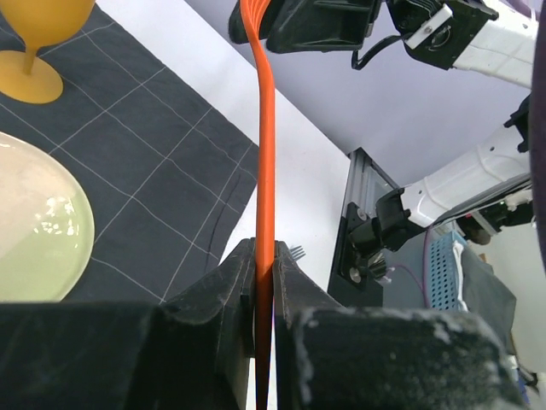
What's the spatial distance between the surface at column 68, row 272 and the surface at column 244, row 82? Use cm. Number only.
50.4
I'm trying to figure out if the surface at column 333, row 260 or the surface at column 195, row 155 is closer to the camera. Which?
surface at column 195, row 155
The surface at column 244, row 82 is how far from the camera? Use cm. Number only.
68.6
